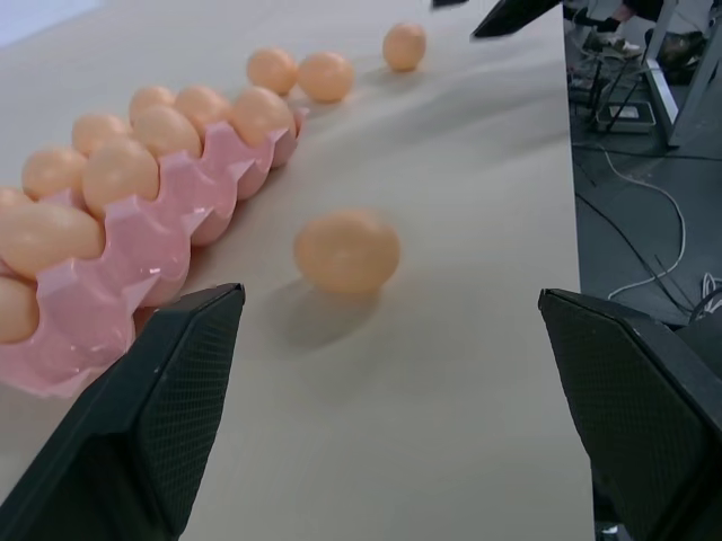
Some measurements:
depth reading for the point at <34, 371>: 0.17 m
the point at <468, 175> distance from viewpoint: 0.27 m
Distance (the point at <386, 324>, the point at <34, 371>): 0.14 m
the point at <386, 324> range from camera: 0.19 m
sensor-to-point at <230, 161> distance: 0.25 m
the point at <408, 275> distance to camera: 0.21 m
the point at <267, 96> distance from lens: 0.28 m
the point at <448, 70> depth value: 0.39 m
